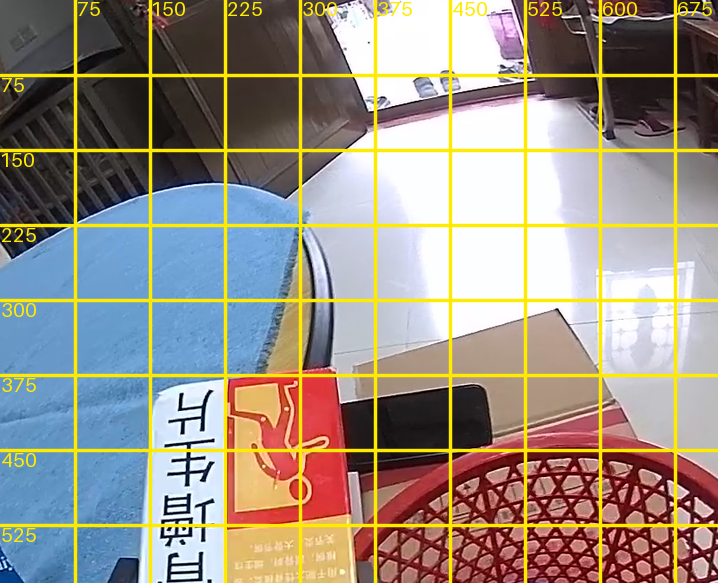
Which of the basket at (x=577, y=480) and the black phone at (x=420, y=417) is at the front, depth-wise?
The basket
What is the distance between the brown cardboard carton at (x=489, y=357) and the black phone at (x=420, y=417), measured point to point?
Approximately 9.6 centimeters
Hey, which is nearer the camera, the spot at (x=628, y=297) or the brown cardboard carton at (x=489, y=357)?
The brown cardboard carton at (x=489, y=357)
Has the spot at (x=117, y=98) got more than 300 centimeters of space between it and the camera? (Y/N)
N
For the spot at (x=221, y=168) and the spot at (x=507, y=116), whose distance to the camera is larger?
The spot at (x=507, y=116)
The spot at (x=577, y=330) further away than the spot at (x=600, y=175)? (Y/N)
N
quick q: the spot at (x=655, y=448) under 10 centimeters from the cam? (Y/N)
N
